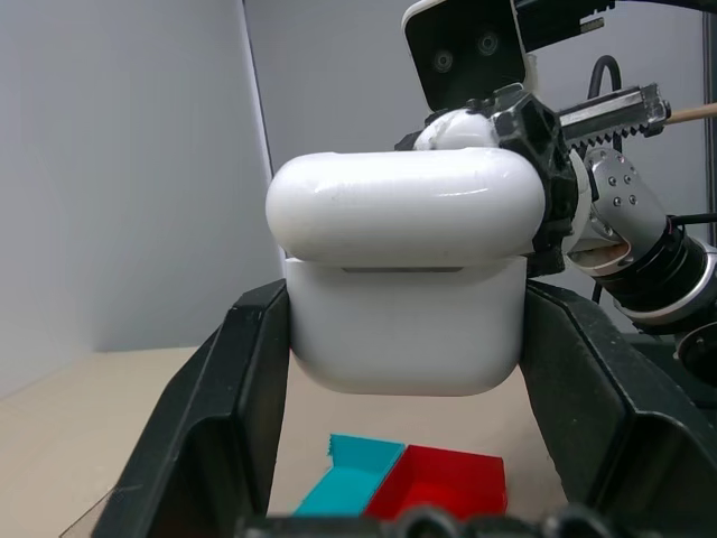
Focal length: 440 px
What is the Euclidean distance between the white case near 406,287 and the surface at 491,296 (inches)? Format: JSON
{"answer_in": 0.7}
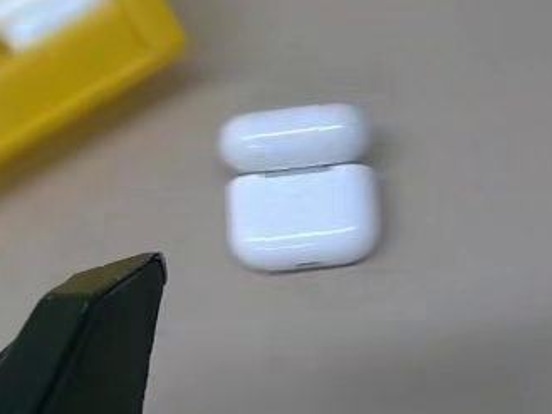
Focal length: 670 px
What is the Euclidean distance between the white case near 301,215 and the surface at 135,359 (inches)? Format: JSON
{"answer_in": 5.3}
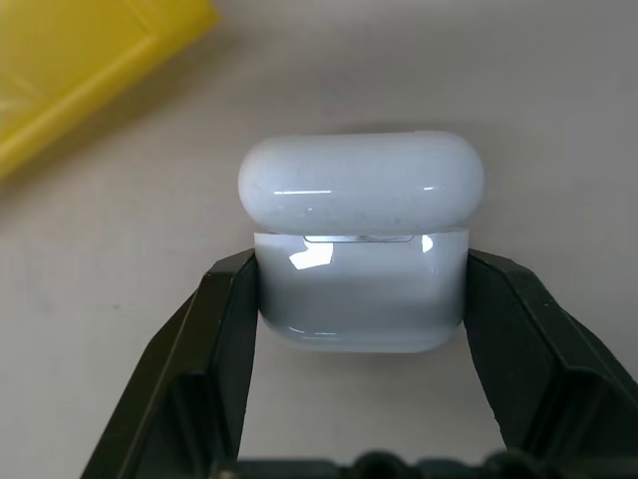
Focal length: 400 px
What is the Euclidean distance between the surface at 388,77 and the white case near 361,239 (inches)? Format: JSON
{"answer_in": 1.8}
